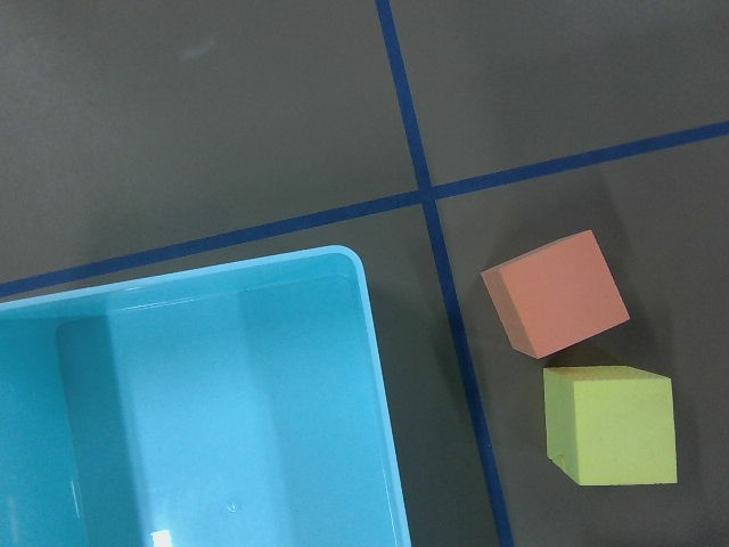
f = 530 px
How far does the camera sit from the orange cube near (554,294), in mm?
Around 327 mm.
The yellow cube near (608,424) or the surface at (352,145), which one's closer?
The yellow cube near (608,424).
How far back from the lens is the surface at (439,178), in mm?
388 mm, roughly.
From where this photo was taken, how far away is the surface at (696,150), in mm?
384 mm from the camera.
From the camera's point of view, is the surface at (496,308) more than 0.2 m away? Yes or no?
yes
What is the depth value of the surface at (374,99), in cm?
It's roughly 38.9 cm from the lens.
